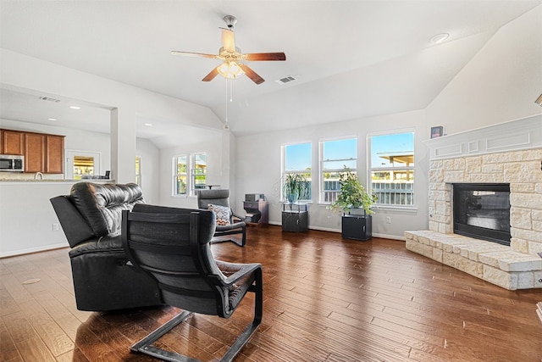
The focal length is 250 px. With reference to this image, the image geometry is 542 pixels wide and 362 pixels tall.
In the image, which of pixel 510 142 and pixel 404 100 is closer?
pixel 510 142

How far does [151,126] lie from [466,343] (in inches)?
302

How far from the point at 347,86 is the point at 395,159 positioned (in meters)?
1.79

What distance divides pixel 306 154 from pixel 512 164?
3.84 meters

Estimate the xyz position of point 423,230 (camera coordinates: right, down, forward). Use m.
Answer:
(2.81, 0.90, 4.68)

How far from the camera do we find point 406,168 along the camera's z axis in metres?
5.00

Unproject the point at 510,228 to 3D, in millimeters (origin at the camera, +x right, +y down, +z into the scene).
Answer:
(3023, 599, 3209)

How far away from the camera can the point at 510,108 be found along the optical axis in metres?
3.23

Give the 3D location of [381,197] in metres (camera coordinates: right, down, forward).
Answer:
(2.29, 0.35, 5.25)

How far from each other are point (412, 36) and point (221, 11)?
2.28 metres

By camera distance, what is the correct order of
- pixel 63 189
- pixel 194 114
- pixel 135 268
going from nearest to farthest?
pixel 135 268 → pixel 63 189 → pixel 194 114

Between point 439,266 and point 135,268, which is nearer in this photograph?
point 135,268

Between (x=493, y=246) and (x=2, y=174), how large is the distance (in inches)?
384

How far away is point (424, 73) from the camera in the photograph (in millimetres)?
4000

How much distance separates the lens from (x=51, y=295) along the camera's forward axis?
2.57 m

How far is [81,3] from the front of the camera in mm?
2535

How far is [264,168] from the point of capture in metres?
6.85

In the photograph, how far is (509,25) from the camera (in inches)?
118

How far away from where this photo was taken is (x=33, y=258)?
3848 millimetres

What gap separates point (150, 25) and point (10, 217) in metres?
3.73

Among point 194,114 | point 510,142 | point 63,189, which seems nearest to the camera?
point 510,142

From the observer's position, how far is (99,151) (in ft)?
24.7

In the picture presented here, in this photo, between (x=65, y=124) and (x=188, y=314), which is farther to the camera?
(x=65, y=124)
